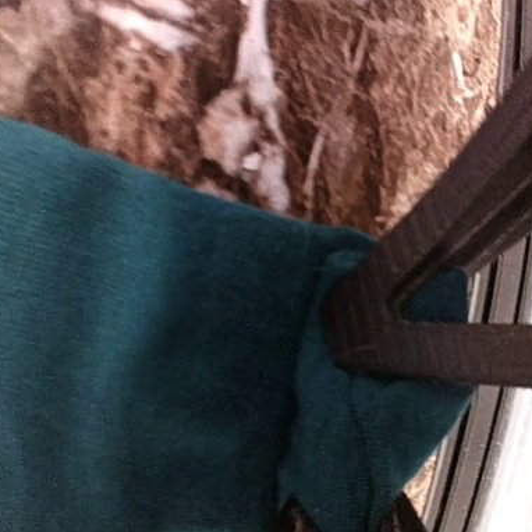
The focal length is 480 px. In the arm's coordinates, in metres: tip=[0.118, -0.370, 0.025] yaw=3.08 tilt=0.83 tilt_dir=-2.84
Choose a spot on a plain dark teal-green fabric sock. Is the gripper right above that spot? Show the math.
Plain dark teal-green fabric sock: at (121, 386)
Spot straight below the gripper: (307, 484)
Gap right in the image ≈ -0.037 m
Gap up in the image ≈ 0.036 m
Image right, in the arm's axes = (cos(yaw), sin(yaw)) = (cos(3.08), sin(3.08)) = (-0.998, 0.062)
Image up, in the arm's axes = (-sin(yaw), cos(yaw)) = (-0.062, -0.998)
Move = gap right × image right + gap up × image up = -0.037 × (-0.998, 0.062) + 0.036 × (-0.062, -0.998) = (0.035, -0.038) m
New position = tip + move = (0.118, -0.370) + (0.035, -0.038) = (0.153, -0.408) m
Length of the move = √(0.035² + (-0.038)²) = 0.052 m
Lined up (within 0.02 m)? 0.052 ≥ 0.02, so no
